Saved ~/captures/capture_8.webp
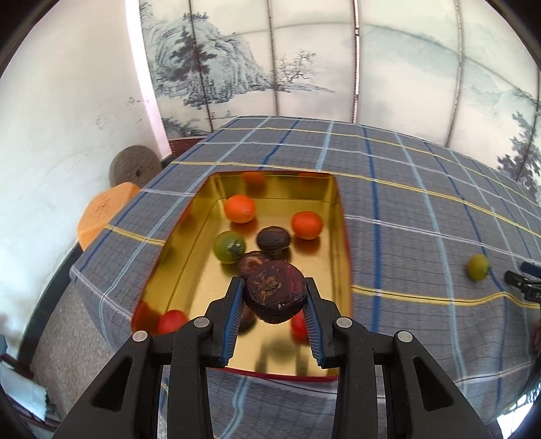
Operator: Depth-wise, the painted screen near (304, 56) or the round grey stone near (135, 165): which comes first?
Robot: The painted screen is nearer the lens.
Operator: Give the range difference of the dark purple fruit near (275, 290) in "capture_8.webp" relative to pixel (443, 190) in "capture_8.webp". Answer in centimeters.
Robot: Estimated -20.0 cm.
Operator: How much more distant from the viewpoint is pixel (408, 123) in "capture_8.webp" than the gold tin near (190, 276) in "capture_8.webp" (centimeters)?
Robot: Pixel (408, 123) in "capture_8.webp" is 49.1 cm farther back.
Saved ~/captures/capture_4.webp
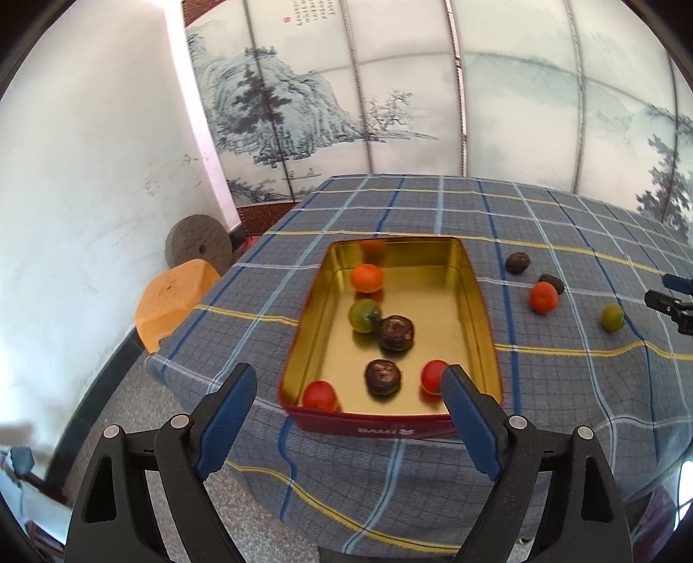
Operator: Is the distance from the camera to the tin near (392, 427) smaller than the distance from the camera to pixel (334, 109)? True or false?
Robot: true
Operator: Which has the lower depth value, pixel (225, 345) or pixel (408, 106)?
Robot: I'd say pixel (225, 345).
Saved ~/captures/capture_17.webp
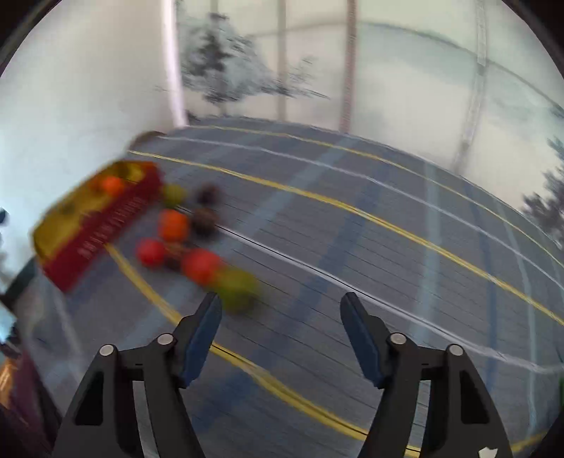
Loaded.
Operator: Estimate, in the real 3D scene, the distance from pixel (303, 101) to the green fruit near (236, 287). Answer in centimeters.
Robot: About 106.5 cm, straight-line.
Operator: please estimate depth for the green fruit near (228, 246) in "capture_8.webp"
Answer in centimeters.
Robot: Roughly 21.2 cm from the viewpoint.
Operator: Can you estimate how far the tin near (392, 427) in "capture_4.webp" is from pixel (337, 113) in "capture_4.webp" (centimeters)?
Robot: Estimated: 131.4 cm.
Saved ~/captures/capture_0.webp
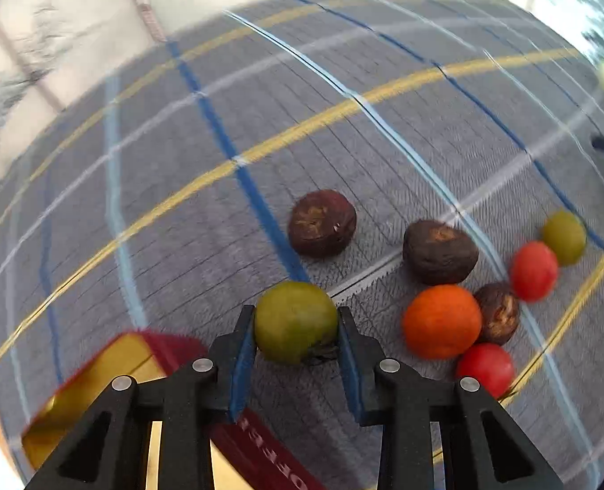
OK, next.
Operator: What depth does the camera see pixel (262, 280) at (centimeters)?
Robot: It's roughly 14.7 cm from the lens.
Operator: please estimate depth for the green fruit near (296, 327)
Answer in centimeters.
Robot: 10.4 cm.
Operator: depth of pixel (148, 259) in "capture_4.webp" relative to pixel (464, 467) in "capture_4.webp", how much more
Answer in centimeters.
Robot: About 103.9 cm further away.
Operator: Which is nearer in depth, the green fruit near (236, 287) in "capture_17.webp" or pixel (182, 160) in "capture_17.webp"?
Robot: Going with the green fruit near (236, 287) in "capture_17.webp".
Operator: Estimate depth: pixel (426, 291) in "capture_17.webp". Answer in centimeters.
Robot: About 17.7 cm.
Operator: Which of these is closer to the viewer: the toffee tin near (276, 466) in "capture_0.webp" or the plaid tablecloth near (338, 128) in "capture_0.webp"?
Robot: The toffee tin, it seems.
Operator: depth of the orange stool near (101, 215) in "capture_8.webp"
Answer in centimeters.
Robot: It's roughly 60.6 cm from the lens.
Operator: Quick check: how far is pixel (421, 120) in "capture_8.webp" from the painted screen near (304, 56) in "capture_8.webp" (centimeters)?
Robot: That's roughly 64.0 cm.
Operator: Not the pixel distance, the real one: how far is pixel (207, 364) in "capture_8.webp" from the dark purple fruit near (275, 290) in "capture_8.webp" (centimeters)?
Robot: Best guess: 5.2 cm.
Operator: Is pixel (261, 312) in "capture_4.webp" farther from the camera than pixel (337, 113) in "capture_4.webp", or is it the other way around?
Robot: pixel (337, 113) in "capture_4.webp"
